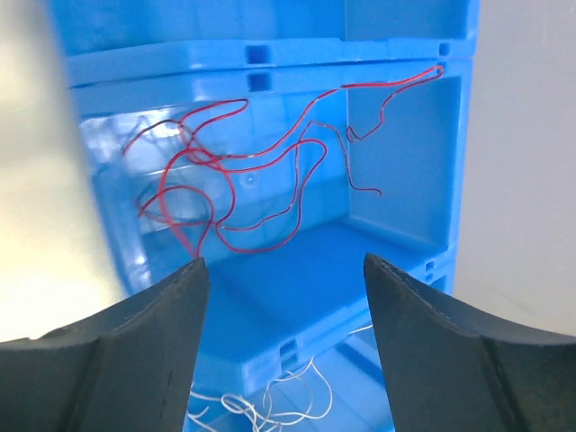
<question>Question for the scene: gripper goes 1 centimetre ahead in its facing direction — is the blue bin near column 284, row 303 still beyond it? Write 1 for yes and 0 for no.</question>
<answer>1</answer>
